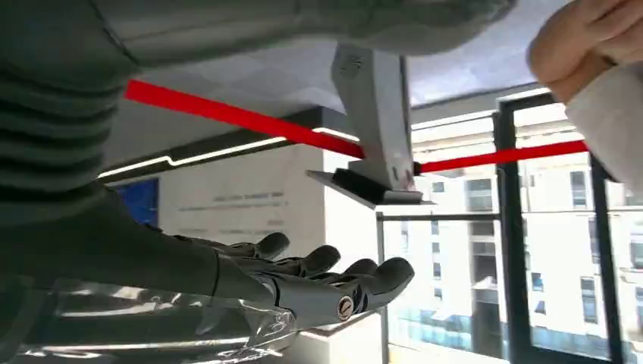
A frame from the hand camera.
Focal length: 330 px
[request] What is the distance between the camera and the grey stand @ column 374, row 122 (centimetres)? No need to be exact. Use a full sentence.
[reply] In this image, the depth of the grey stand @ column 374, row 122 is roughly 111 cm.
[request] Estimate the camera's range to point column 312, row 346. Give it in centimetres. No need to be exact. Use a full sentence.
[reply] Point column 312, row 346 is at a depth of 266 cm.
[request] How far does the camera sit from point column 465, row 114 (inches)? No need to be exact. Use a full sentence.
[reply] The camera sees point column 465, row 114 at a depth of 114 in.
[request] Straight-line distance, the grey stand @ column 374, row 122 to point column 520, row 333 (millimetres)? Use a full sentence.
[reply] Measured point to point, the grey stand @ column 374, row 122 and point column 520, row 333 are 2556 mm apart.
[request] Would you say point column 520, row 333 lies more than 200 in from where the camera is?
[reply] No
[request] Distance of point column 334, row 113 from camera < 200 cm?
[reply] No
